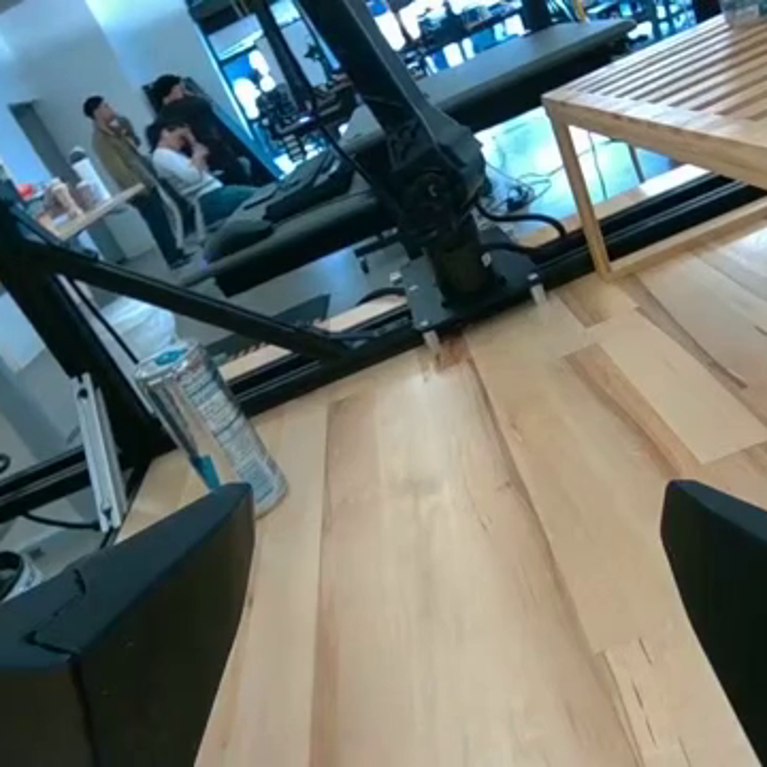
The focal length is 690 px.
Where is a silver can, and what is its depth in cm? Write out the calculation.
Location: (182, 384)
Edges: (185, 449), (241, 414)
Size in pixels = sqrt((241 - 185)^2 + (449 - 414)^2) = 66 px
Physical size: about 4.5 cm
Distance = focal length * physical size / size in pixels = 690 * 4.5 / 66 = 47.0 cm
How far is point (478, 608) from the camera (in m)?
0.350
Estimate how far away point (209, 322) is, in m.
0.637
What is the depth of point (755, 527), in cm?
8.5
